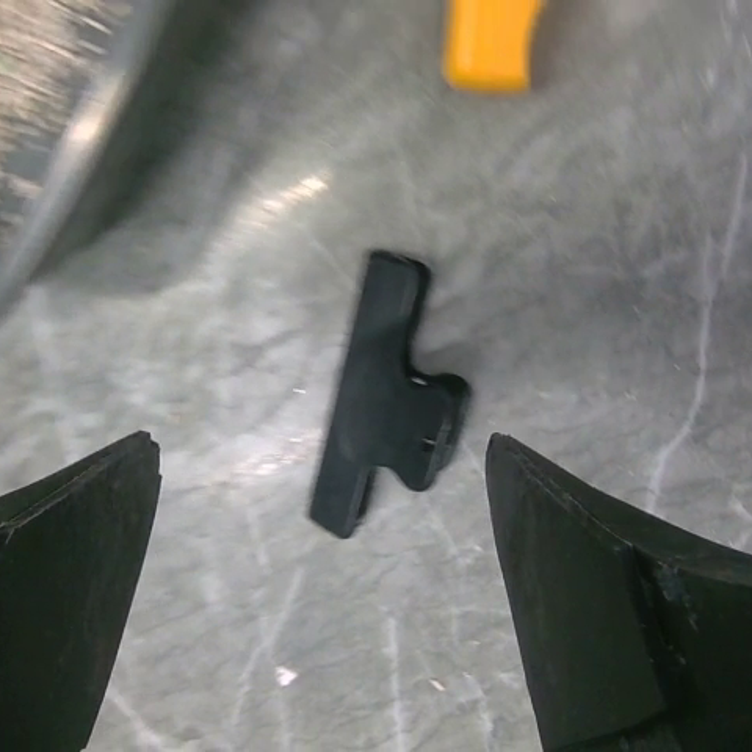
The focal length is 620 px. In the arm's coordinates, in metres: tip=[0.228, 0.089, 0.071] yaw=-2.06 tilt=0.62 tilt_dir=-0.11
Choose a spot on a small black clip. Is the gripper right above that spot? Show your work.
Small black clip: at (398, 415)
Going straight down, the gripper lands at: (371, 379)
Gap right in the picture ~ 0.010 m
Gap up in the picture ~ -0.010 m
Picture right, in the arm's axes = (cos(yaw), sin(yaw)) = (cos(-2.06), sin(-2.06)) = (-0.470, -0.883)
Picture up, in the arm's axes = (-sin(yaw), cos(yaw)) = (0.883, -0.470)
Move = gap right * picture right + gap up * picture up = 0.010 * (-0.470, -0.883) + (-0.010) * (0.883, -0.470) = (-0.014, -0.004) m
Goal = tip + move = (0.228, 0.089) + (-0.014, -0.004) = (0.214, 0.085) m
Length of the move = sqrt((-0.014)**2 + (-0.004)**2) = 0.015 m
Lined up (within 0.02 m)? 0.015 < 0.02, so yes
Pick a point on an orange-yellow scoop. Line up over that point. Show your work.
Orange-yellow scoop: at (489, 43)
Going straight down, the gripper lands at: (371, 379)
Gap right in the picture ~ 0.032 m
Gap up in the picture ~ 0.095 m
Picture right, in the arm's axes = (cos(yaw), sin(yaw)) = (cos(-2.06), sin(-2.06)) = (-0.470, -0.883)
Picture up, in the arm's axes = (-sin(yaw), cos(yaw)) = (0.883, -0.470)
Move = gap right * picture right + gap up * picture up = 0.032 * (-0.470, -0.883) + 0.095 * (0.883, -0.470) = (0.069, -0.073) m
Goal = tip + move = (0.228, 0.089) + (0.069, -0.073) = (0.297, 0.016) m
Length of the move = sqrt(0.069**2 + (-0.073)**2) = 0.100 m
Lined up already (within 0.02 m)? 0.100 >= 0.02, so no
